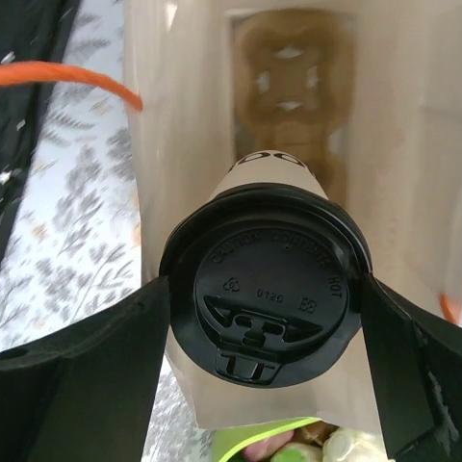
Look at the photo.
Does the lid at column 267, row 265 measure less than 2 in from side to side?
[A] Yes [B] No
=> B
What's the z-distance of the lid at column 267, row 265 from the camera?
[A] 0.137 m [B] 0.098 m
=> A
